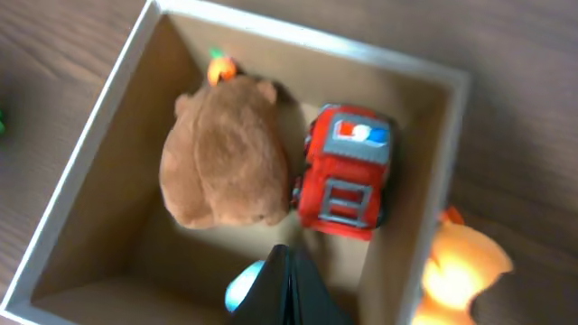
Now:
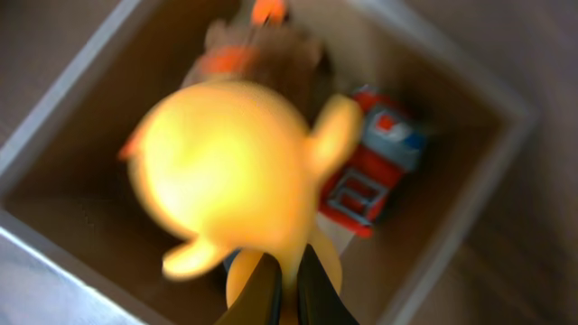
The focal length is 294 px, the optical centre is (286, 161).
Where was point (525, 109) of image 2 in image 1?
[490, 74]
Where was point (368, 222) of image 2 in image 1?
[365, 223]
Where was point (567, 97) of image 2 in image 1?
[525, 50]
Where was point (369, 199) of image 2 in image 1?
[359, 202]
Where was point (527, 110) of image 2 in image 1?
[493, 74]
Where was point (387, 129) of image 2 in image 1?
[350, 133]
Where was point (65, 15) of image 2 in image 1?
[68, 132]
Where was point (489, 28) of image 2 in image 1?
[425, 18]
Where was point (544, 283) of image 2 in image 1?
out of view
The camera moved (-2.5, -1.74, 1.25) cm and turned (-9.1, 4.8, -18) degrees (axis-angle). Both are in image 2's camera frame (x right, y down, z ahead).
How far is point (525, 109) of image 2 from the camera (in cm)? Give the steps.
In image 1: (490, 74)
Lens distortion: small
Without the rotation = (490, 74) rotated by (9.1, -4.8, 18) degrees = (487, 92)
Disparity in x = 487 - 525 = -38 px
Pixels from centre = 487 - 286 = 201 px
Depth = (focal length × move right - pixels from centre × move ahead) / disparity = (294 × (-2.5) - 201 × 1.25) / (-38) = (-735 - 251.25) / (-38) = -986.25 / (-38) = 26.0 cm
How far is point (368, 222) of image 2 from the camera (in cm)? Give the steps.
In image 1: (365, 223)
Lens distortion: small
Without the rotation = (365, 223) rotated by (9.1, -4.8, 18) degrees = (323, 192)
Disparity in x = 323 - 368 = -45 px
Pixels from centre = 323 - 286 = 37 px
Depth = (focal length × move right - pixels from centre × move ahead) / disparity = (294 × (-2.5) - 37 × 1.25) / (-45) = (-735 - 46.25) / (-45) = -781.25 / (-45) = 17.4 cm
